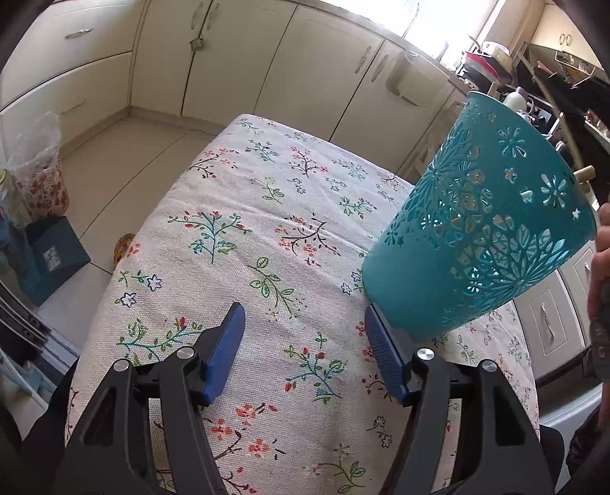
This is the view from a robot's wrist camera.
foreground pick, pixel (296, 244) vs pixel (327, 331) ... Pixel (327, 331)
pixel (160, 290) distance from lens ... 111 mm
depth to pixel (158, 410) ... 73 mm
